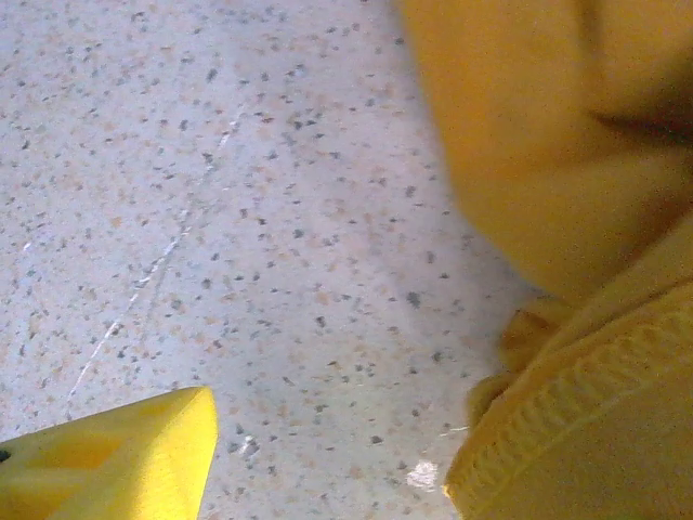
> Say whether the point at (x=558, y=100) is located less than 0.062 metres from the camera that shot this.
no
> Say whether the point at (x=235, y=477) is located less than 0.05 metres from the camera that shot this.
no
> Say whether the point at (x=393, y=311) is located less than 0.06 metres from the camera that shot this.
no
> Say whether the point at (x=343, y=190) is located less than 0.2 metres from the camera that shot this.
yes
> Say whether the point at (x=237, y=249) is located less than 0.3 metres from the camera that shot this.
yes
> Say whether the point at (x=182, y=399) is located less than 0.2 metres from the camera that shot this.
yes
